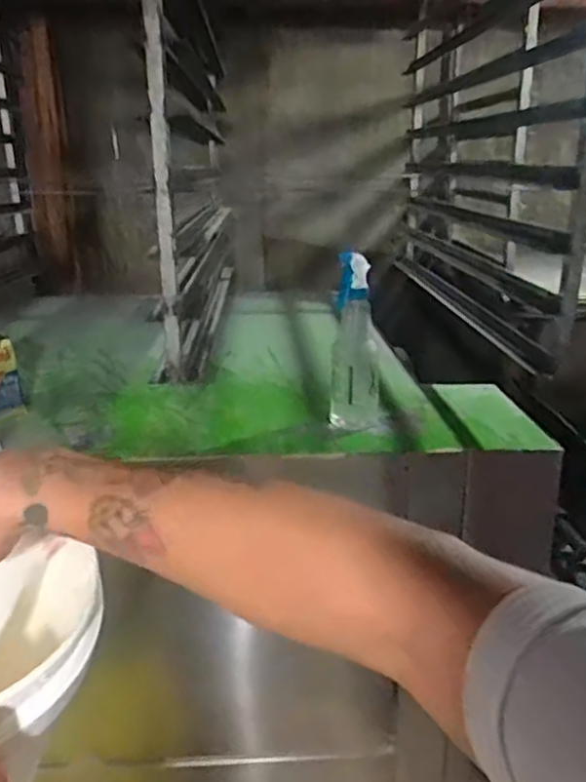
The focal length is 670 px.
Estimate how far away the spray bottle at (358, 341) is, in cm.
90.9
